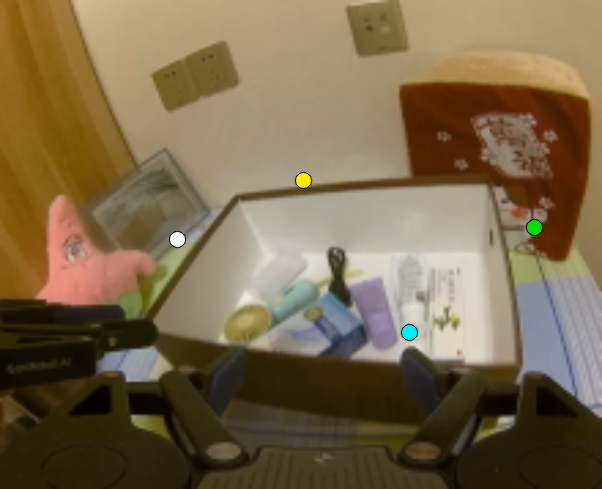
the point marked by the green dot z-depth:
34.9 cm
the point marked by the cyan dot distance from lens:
33.9 cm
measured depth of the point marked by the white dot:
66.1 cm
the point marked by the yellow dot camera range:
65.8 cm
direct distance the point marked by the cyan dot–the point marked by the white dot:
49.9 cm
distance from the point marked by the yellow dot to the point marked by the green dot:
43.1 cm
